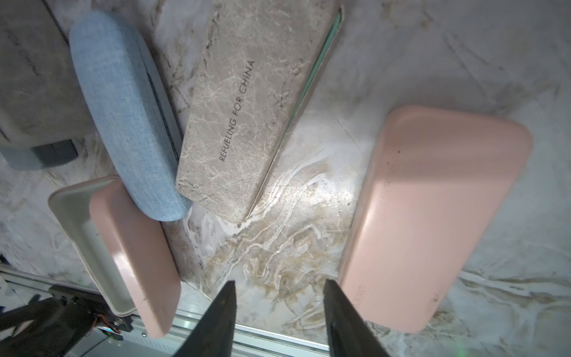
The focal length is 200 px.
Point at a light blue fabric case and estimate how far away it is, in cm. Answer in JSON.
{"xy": [116, 70], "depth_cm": 14.0}
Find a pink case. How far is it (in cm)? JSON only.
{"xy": [447, 165], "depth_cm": 11.2}
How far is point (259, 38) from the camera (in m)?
0.111
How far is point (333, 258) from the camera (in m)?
0.194
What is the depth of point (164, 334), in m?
0.224
